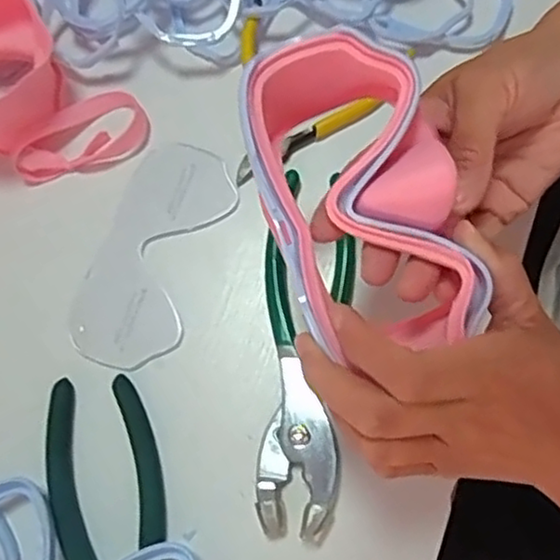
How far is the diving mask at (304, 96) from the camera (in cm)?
28.9
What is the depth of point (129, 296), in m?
0.401
